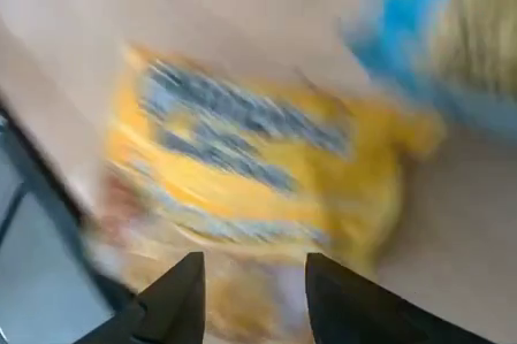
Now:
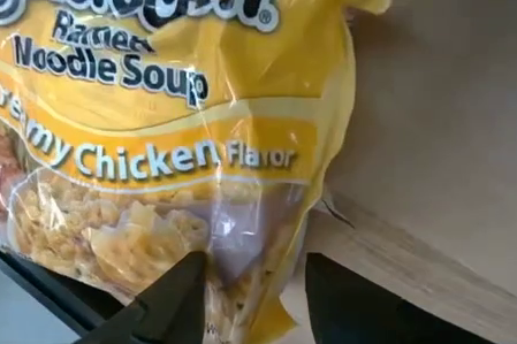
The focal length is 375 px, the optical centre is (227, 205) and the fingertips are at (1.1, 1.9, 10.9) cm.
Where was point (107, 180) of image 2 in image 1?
[206, 235]
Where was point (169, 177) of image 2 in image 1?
[256, 244]
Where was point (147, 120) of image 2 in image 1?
[247, 200]
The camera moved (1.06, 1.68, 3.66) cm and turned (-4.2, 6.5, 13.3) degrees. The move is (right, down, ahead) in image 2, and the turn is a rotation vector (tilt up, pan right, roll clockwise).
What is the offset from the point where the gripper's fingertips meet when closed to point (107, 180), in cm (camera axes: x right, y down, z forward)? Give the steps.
Match in image 1: (206, 235)
Lens distortion: small
Corrected for the turn = (206, 235) rotated by (4.2, -6.5, -13.3) degrees = (168, 217)
Shift in x = 168 - 107 = 61 px
Pixels from centre = 168 - 227 = -59 px
Depth = (focal length × move right - pixels from centre × move ahead) / shift = (375 × 1.06 - (-59) × 3.66) / 61 = (397.5 - (-215.94)) / 61 = 613.44 / 61 = 10.1 cm
Right of the camera = (x - centre x) × depth / focal length = (107 - 227) × 10.1 / 375 = -3.2 cm
Down from the camera = (y - centre y) × depth / focal length = (180 - 205) × 10.1 / 375 = -0.7 cm
Offset = (right, down, depth) - fingertips = (-3.2, -0.7, 10.1) - (1.1, 1.9, 10.9) = (-4.3, -2.6, -0.8) cm
Between the fingers? no
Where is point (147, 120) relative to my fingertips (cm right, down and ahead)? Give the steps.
Match in image 1: (247, 200)
Lens distortion: small
Corrected for the turn = (247, 200) rotated by (4.2, -6.5, -13.3) degrees = (200, 173)
Shift in x = 200 - 147 = 53 px
Pixels from centre = 200 - 227 = -27 px
Depth = (focal length × move right - pixels from centre × move ahead) / shift = (375 × 1.06 - (-27) × 3.66) / 53 = (397.5 - (-98.82)) / 53 = 496.32 / 53 = 9.4 cm
Right of the camera = (x - centre x) × depth / focal length = (147 - 227) × 9.4 / 375 = -2.0 cm
Down from the camera = (y - centre y) × depth / focal length = (120 - 205) × 9.4 / 375 = -2.1 cm
Offset = (right, down, depth) - fingertips = (-2.0, -2.1, 9.4) - (1.1, 1.9, 10.9) = (-3.1, -4.0, -1.5) cm
Between the fingers? no
